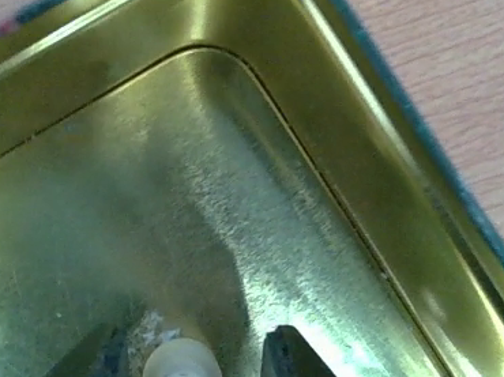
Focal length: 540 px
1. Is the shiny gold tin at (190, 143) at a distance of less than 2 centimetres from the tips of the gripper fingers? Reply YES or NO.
NO
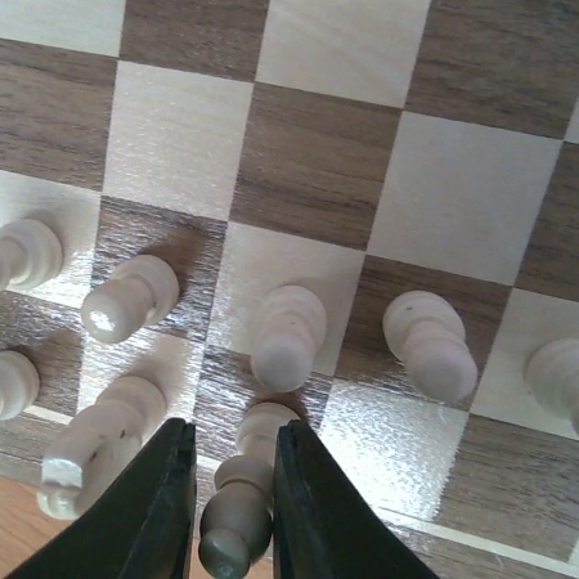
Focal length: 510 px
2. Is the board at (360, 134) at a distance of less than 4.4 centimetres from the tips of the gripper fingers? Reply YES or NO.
NO
